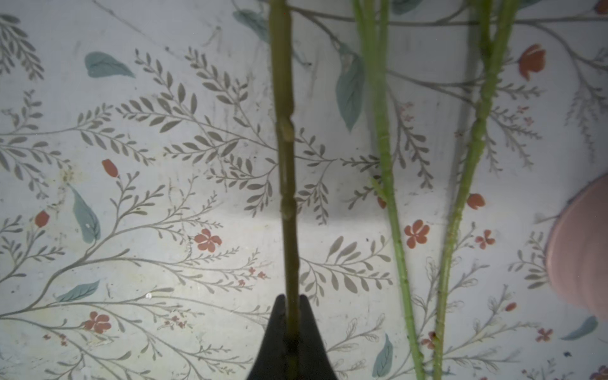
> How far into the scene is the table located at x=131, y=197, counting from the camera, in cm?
about 11.9 cm
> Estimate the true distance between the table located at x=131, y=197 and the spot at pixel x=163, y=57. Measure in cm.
about 7.1 cm
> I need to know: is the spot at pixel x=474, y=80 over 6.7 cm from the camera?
yes
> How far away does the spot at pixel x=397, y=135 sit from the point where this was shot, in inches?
about 4.6 in
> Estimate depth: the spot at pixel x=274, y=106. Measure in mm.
about 111 mm
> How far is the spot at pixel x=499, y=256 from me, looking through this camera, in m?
about 0.136 m
